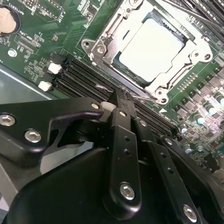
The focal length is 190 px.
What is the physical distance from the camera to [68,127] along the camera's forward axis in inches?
4.18

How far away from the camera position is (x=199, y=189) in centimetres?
9.3

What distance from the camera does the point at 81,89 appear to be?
184 millimetres

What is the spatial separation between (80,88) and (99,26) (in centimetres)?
6.0

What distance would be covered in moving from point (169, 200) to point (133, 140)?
33 mm

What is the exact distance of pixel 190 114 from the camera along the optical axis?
7.87 inches

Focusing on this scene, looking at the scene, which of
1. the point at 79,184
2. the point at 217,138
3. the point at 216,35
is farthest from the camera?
the point at 217,138

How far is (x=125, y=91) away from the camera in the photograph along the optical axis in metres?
0.19

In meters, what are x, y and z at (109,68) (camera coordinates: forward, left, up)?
(0.172, 0.002, 0.041)

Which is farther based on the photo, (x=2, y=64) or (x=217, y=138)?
(x=217, y=138)

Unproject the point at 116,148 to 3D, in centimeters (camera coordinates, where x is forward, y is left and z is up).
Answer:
(8.1, -0.2, -1.6)

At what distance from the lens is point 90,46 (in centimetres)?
16.3

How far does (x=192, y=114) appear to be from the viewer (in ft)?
0.66

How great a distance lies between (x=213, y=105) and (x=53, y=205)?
189mm

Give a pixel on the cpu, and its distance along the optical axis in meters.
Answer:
(153, 44), 0.155 meters

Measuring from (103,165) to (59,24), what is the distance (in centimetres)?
13.1

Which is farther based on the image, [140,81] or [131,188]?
[140,81]

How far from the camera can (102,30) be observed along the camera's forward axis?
153 mm
